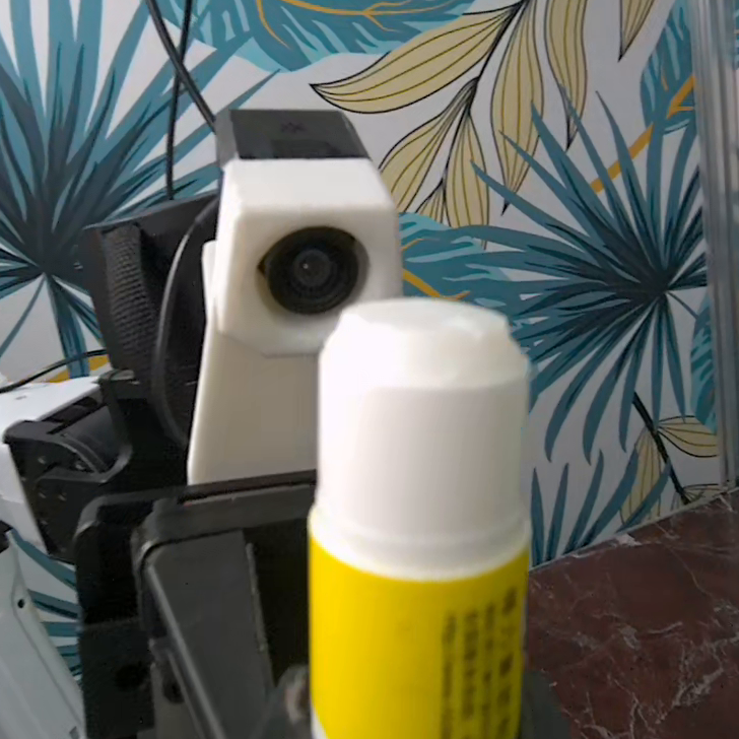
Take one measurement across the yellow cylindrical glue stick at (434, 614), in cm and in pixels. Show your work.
Real size ≈ 2.3 cm
Edges: (311, 614), (523, 614)
Size in pixels = 523 - 311 = 212 px
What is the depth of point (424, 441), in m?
0.066
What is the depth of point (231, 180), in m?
0.125
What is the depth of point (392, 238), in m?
0.130
